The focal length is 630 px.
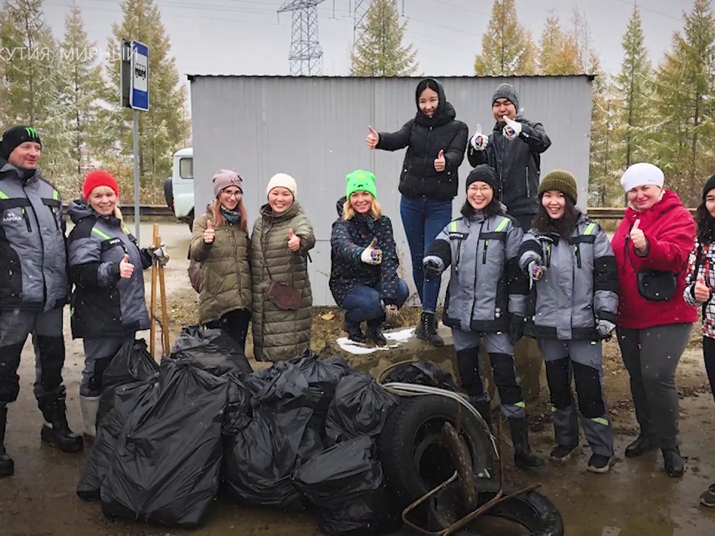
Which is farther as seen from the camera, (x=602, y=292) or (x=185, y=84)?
(x=185, y=84)

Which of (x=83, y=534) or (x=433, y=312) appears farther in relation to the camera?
(x=433, y=312)

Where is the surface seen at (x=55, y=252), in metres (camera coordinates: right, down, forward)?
(-1.90, -0.10, 4.08)

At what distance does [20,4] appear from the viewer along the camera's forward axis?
2947 centimetres

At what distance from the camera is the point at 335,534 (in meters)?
3.19

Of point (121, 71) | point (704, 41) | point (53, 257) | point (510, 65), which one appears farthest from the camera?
point (510, 65)

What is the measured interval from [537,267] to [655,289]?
2.39 ft

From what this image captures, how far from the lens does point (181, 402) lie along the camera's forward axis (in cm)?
351

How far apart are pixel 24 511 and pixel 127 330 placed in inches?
47.3

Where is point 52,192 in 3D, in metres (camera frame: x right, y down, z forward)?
(-2.00, -0.50, 4.25)

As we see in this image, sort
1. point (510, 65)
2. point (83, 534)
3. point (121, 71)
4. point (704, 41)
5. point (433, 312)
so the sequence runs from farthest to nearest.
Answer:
point (510, 65) > point (704, 41) > point (121, 71) > point (433, 312) > point (83, 534)

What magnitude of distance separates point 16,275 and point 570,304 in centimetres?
333

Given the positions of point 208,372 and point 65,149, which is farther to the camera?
point 65,149

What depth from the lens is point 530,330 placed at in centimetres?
388

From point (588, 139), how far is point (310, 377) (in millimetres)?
5936

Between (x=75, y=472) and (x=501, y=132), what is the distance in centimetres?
370

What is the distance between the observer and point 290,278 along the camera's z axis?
4553mm

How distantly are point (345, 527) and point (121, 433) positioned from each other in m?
1.32

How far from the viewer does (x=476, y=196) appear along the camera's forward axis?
4024 mm

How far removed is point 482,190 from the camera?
401cm

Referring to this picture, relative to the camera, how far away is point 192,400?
11.6 feet

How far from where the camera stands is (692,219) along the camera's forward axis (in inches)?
144

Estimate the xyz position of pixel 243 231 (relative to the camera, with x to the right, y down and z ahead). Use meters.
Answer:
(-0.82, -0.27, 4.65)
